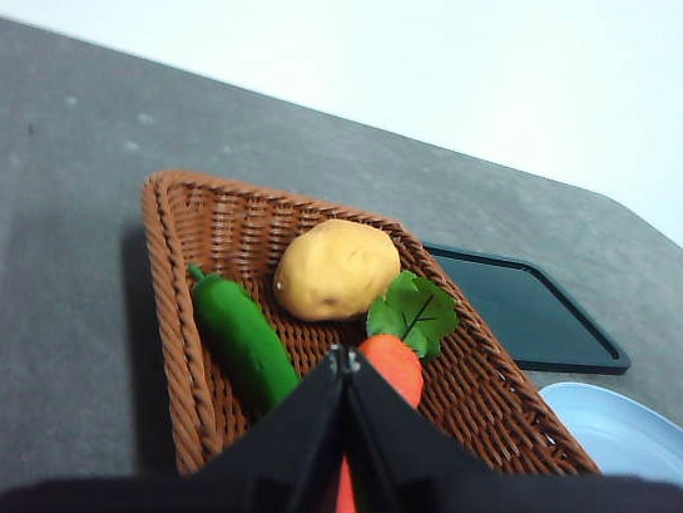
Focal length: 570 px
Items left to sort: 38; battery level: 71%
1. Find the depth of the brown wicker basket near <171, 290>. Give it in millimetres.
247 millimeters.
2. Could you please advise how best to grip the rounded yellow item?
Gently, around its sides
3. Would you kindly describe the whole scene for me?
A brown wicker basket sits on a grey surface, holding a yellow potato-like item, a long green vegetable, a green leaf and an orange-red item. Behind it are a dark rectangular tray and part of a pale blue round dish. The dark gripper is in the foreground, partly covering the basket's contents.
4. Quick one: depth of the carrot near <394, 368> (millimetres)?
293 millimeters.
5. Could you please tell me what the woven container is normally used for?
Holding or carrying items
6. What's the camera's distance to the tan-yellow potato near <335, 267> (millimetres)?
331 millimeters.
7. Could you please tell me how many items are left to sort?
There are 38 items left to sort.
